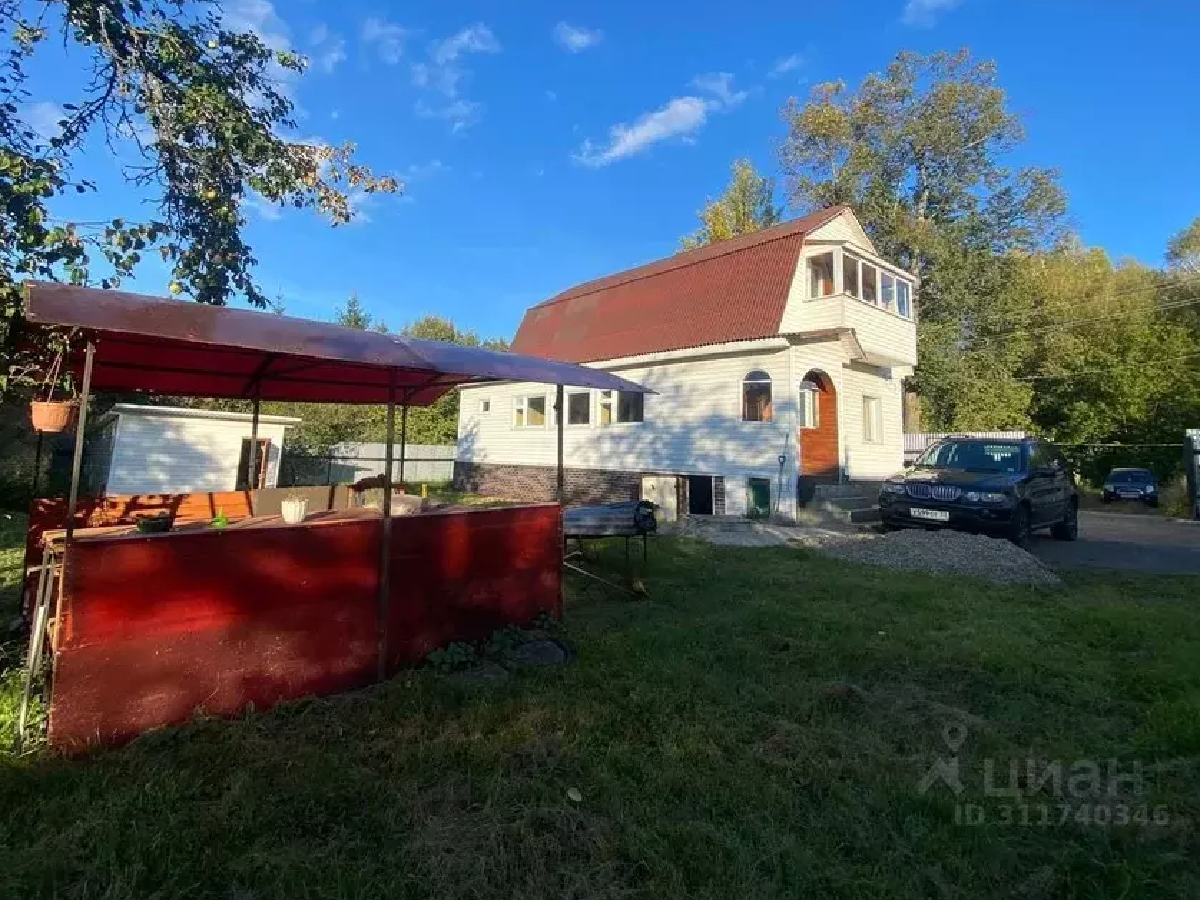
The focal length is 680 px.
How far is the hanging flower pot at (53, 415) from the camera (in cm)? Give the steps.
Endpoints: (29, 414), (75, 414)
Actual size ~ 28.4 cm
Size in the image = 75 - 29 = 46 px
Depth = focal length * actual size / size in the image = 680 * 28.4 / 46 = 419.8 cm
